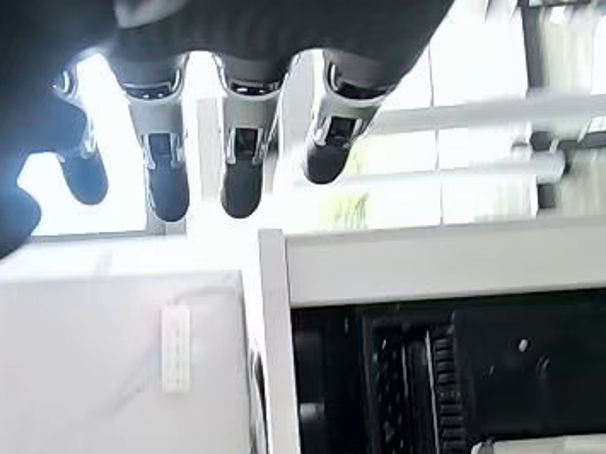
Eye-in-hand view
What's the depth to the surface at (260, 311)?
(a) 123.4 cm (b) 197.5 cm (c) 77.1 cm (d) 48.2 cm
c
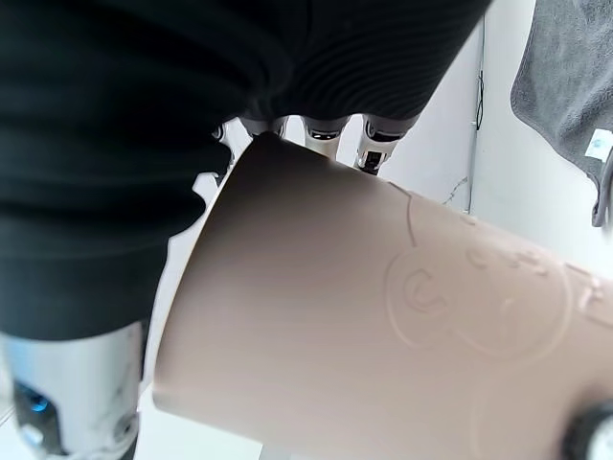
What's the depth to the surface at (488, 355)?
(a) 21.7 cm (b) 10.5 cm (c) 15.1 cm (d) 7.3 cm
d
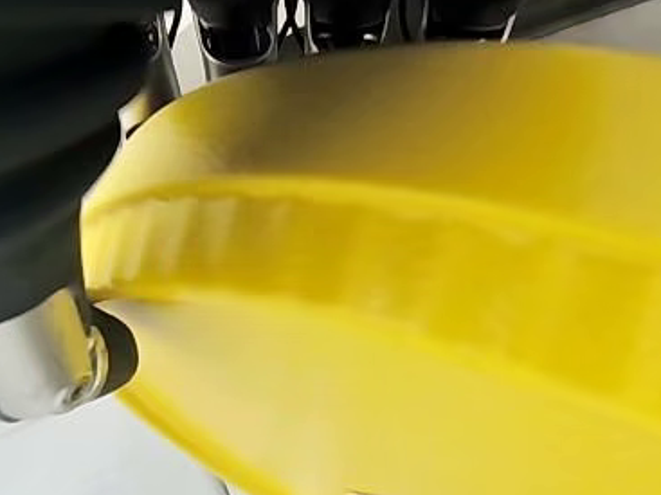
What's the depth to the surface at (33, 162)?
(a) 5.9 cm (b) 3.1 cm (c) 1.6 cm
a
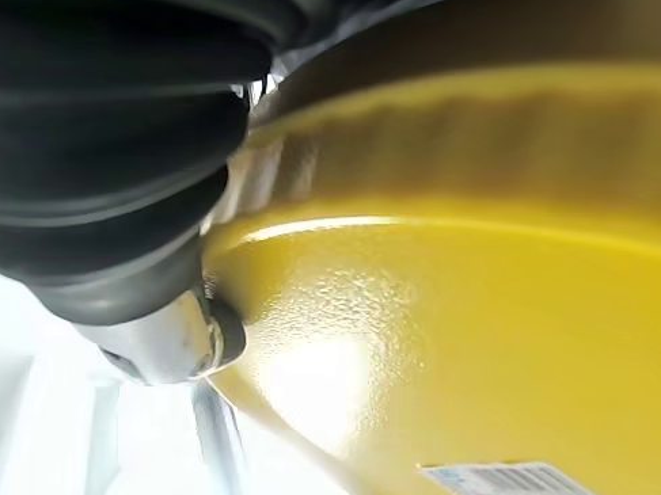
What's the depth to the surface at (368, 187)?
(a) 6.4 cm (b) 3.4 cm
a
